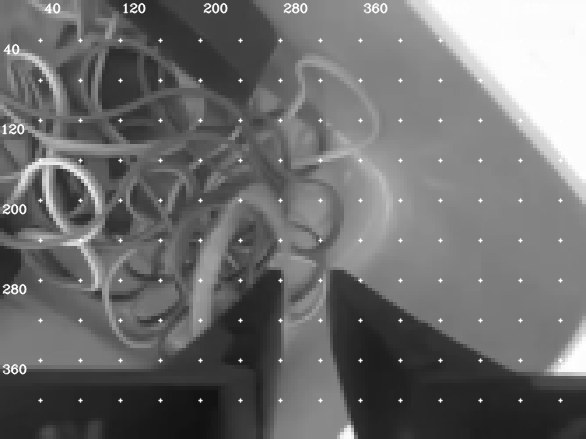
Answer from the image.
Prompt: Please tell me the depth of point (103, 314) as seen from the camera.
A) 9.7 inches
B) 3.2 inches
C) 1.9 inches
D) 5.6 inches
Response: D

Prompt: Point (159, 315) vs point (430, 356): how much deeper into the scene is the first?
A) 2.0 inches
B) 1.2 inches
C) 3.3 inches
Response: C

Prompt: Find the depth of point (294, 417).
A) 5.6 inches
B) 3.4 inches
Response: A

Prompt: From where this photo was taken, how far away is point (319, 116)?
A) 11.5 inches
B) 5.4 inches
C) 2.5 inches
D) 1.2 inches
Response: B

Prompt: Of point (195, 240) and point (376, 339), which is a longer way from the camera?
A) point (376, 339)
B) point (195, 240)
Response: B

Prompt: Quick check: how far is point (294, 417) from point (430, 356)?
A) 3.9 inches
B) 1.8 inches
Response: A

